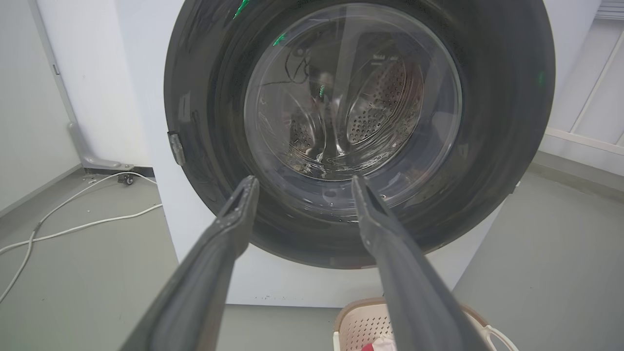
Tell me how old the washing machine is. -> Can't tell from the photo.
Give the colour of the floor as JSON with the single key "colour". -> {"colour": "grey"}
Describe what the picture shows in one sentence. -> Two dark gripper fingers point toward the round door of a white front-loading washing machine, with a perforated basket on the floor below and a pale cable to the left.
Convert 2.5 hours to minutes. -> 150 minutes
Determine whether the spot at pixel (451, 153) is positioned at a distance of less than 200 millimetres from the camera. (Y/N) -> N
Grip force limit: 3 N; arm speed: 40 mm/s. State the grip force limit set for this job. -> 3 N
